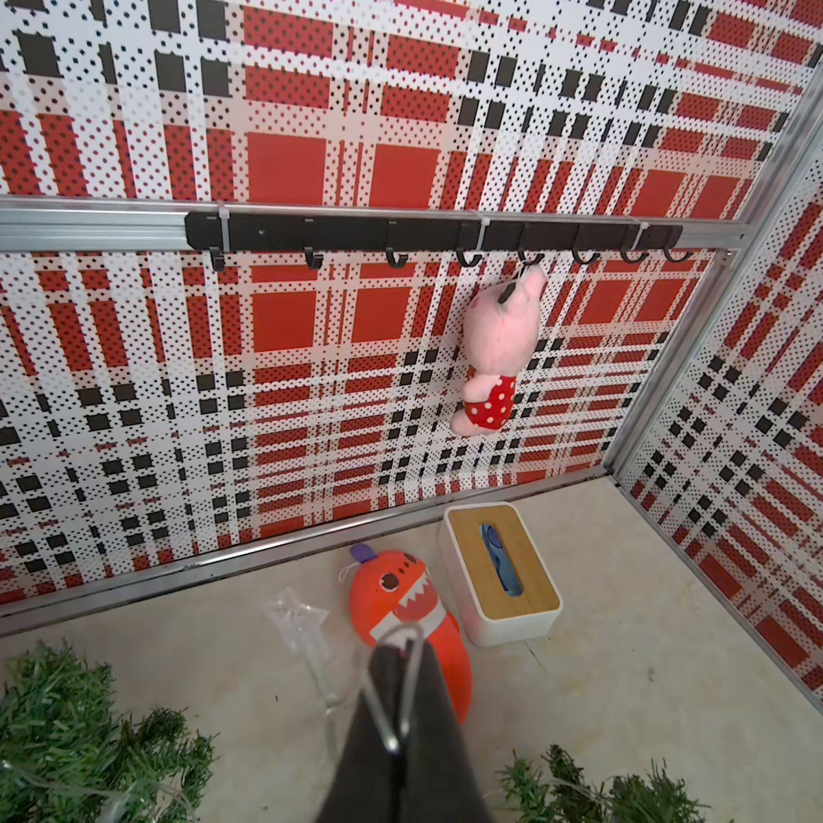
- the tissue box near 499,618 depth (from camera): 593 mm
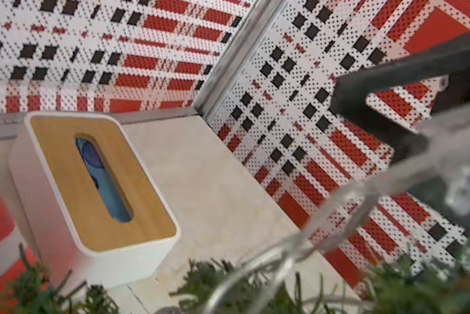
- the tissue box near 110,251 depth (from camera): 392 mm
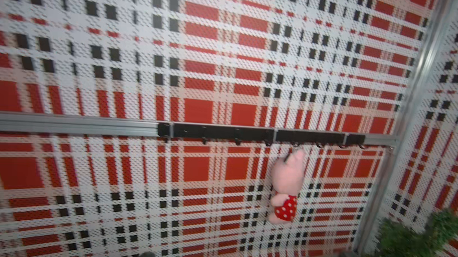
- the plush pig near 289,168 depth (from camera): 493 mm
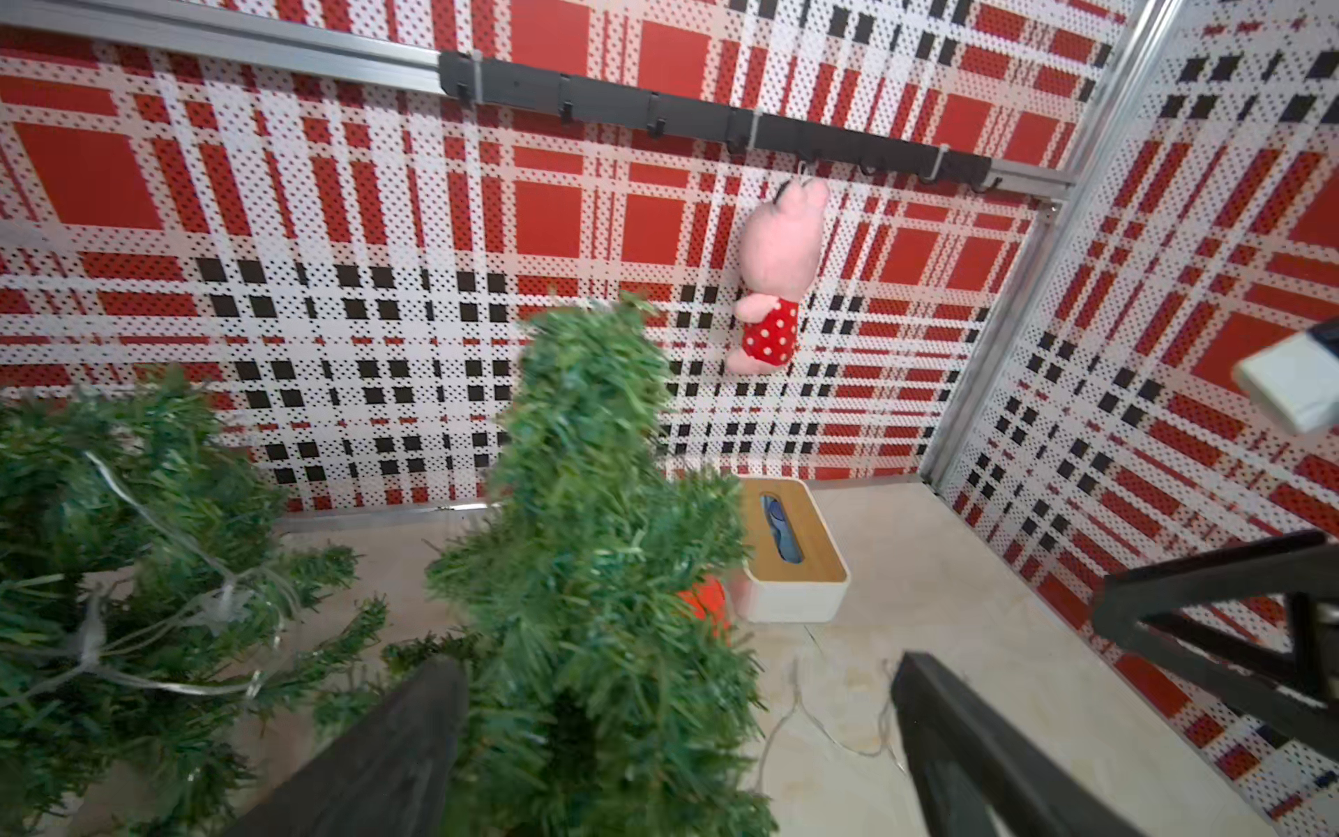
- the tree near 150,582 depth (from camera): 226 mm
